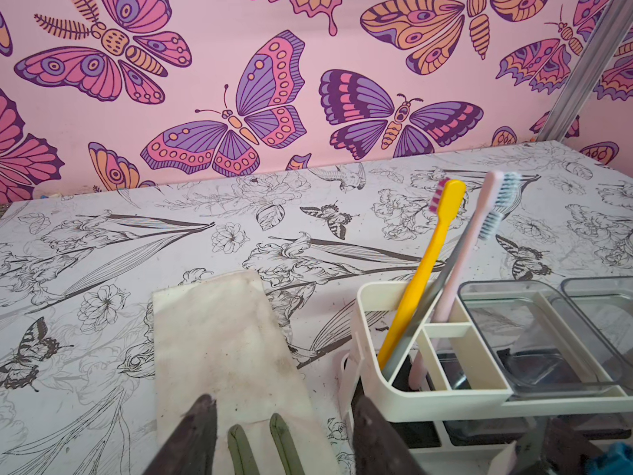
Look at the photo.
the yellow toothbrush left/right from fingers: right: 10.1 centimeters
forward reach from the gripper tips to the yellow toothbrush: 11.3 centimeters
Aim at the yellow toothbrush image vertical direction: up
